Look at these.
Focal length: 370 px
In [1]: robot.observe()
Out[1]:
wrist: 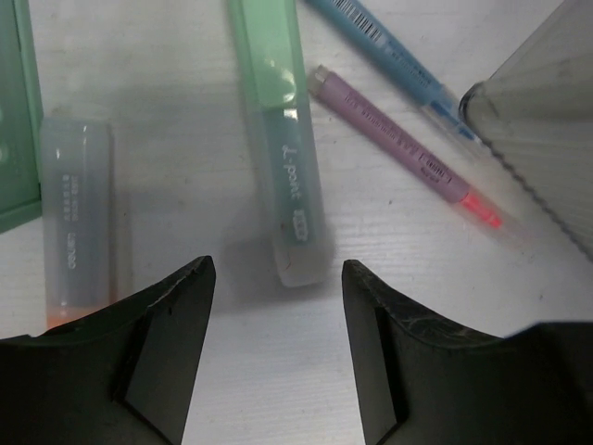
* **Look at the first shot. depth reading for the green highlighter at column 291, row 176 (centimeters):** 14.4
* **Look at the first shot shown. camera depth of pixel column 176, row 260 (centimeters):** 15.9
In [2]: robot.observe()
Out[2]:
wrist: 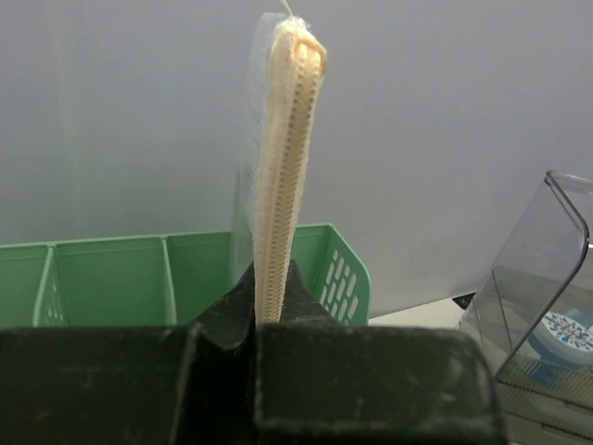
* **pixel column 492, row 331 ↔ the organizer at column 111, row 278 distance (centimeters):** 45.3
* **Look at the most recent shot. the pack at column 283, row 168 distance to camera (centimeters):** 6.4
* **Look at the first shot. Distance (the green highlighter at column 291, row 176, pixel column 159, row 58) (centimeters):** 6.7
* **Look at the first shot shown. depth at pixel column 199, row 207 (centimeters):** 15.4
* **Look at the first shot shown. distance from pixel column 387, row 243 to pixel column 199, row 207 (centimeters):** 8.5
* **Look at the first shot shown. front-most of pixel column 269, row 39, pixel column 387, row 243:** pixel column 269, row 39
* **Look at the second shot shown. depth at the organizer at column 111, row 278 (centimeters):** 30.0
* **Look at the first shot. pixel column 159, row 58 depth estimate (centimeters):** 13.7
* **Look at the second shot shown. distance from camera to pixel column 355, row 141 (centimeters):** 42.8
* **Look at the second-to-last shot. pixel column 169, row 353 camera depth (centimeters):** 9.8
